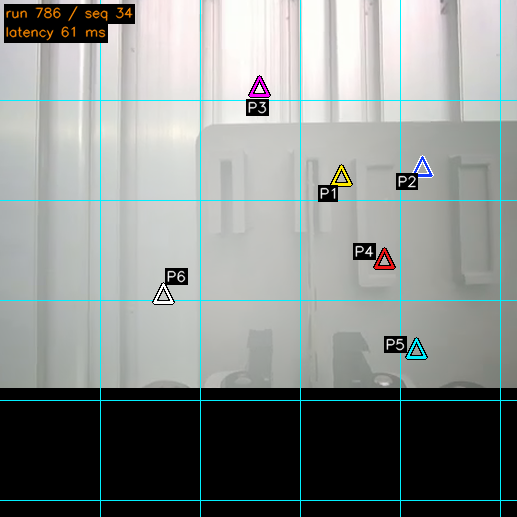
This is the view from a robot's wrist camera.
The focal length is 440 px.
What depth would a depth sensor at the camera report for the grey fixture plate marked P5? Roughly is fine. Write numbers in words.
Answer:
Eight inches
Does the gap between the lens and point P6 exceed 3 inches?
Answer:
Yes
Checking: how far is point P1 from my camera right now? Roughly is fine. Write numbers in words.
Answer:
Eight inches
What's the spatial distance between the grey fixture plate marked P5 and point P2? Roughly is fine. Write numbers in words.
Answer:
Three inches
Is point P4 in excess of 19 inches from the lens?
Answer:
No
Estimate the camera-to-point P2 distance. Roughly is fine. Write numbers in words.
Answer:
Eight inches
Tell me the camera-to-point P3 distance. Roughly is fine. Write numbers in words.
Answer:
Eight inches
